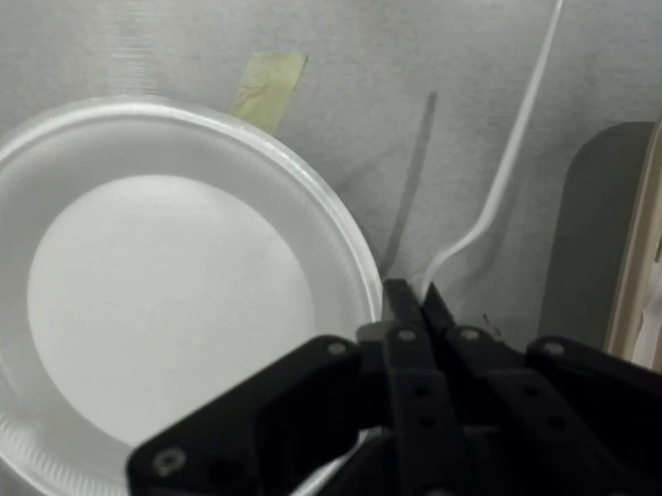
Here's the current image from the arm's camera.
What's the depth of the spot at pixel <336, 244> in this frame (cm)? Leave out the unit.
22.5
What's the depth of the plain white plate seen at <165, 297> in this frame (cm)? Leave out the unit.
25.5
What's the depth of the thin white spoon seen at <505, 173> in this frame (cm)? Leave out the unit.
23.6
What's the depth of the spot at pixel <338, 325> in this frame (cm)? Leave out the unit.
24.2
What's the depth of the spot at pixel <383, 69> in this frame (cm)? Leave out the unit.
22.9
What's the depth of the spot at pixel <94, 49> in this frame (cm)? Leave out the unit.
23.4
